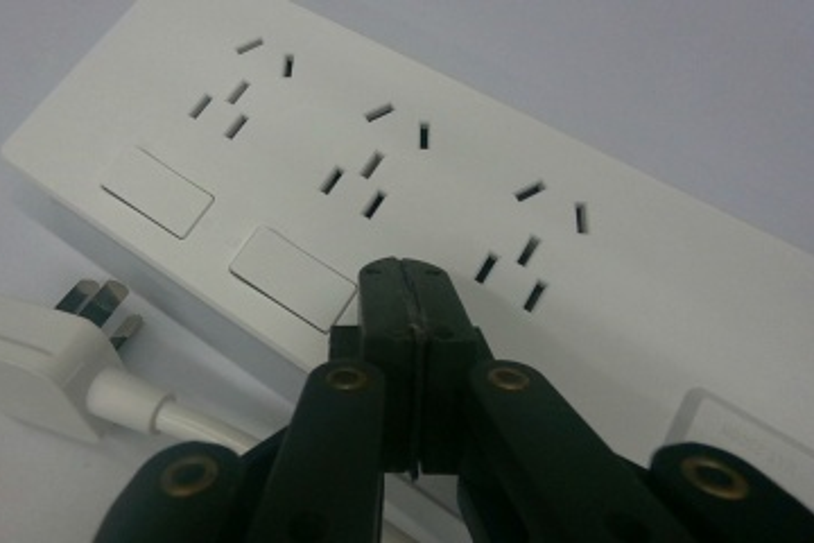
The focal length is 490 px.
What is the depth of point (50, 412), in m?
0.117
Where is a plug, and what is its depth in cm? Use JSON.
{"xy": [32, 354], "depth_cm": 10.5}
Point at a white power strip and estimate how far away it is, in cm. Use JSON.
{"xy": [274, 157], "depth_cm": 12.8}
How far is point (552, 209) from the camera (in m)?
0.118
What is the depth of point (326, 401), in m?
0.067
